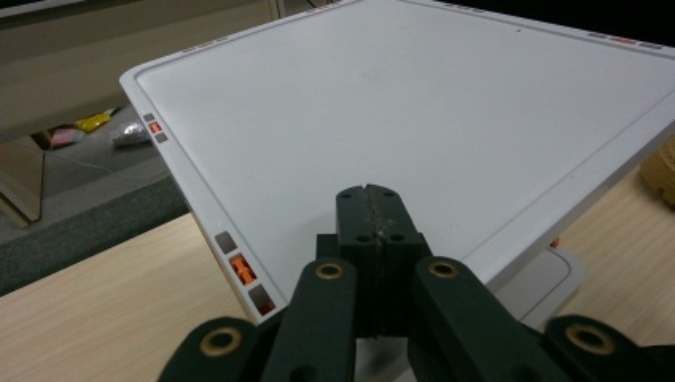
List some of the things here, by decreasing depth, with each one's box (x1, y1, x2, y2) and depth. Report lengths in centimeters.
1. yellow package: [75, 113, 111, 134], 199.1 cm
2. white plastic board: [121, 0, 675, 320], 15.6 cm

